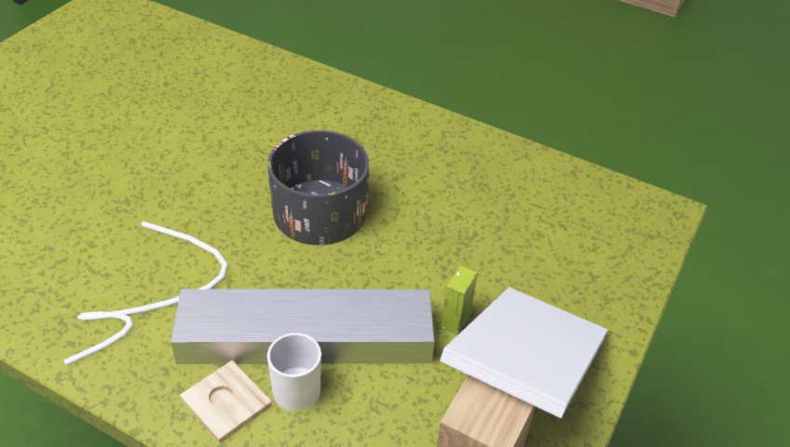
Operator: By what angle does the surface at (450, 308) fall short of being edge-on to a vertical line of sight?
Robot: 0 degrees
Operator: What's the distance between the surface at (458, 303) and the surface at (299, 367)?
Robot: 16.4cm
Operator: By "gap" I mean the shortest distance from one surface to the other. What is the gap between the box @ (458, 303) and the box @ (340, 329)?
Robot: 1.2cm
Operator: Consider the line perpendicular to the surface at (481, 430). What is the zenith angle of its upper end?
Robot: 0 degrees
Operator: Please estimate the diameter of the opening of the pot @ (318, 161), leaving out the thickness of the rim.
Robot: 10.2cm
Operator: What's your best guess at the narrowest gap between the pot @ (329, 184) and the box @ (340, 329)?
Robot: 9.2cm
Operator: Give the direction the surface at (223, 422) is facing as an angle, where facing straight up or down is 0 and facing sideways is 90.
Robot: 0 degrees
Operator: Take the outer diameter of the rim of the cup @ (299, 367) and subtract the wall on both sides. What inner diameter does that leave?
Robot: 4.4cm
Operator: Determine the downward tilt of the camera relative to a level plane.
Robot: 45 degrees
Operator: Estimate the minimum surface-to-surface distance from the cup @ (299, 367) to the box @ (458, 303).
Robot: 13.5cm
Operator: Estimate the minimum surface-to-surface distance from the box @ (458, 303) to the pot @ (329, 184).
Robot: 14.5cm
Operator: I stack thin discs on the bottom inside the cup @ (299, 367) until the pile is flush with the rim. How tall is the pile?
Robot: 4.9cm
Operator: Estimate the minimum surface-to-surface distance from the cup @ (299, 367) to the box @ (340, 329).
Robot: 0.6cm
